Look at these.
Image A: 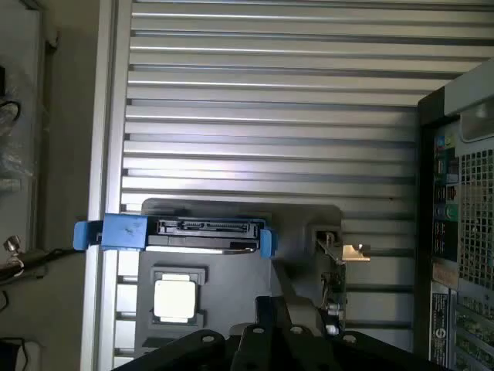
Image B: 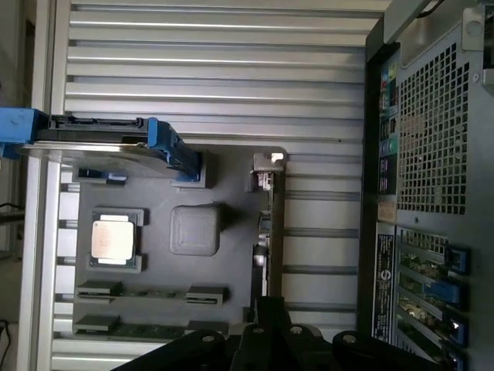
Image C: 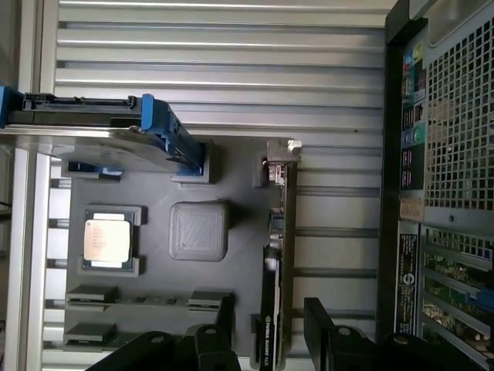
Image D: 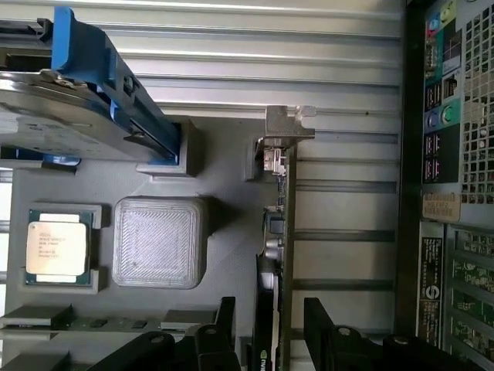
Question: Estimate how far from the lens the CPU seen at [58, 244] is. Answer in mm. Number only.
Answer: 216

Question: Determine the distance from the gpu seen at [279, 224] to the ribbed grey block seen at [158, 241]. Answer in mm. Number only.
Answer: 84

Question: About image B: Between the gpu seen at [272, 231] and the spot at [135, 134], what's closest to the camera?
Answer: spot at [135, 134]

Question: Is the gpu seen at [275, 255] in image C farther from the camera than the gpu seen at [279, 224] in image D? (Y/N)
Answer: Y

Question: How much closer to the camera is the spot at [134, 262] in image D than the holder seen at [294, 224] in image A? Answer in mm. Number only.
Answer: 238

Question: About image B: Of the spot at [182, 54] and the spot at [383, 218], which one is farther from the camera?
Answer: spot at [182, 54]

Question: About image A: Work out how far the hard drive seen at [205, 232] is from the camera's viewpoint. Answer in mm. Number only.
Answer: 182

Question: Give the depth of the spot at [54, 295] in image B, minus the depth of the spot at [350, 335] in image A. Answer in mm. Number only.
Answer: 225

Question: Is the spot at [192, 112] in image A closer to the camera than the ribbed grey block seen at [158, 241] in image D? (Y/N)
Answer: N

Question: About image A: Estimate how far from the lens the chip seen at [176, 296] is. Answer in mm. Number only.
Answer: 313

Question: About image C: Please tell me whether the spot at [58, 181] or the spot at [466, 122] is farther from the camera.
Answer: spot at [58, 181]

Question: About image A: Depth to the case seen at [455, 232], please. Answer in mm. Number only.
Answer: 281

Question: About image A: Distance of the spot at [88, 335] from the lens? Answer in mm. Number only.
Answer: 335

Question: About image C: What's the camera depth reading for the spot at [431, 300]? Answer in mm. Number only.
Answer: 258

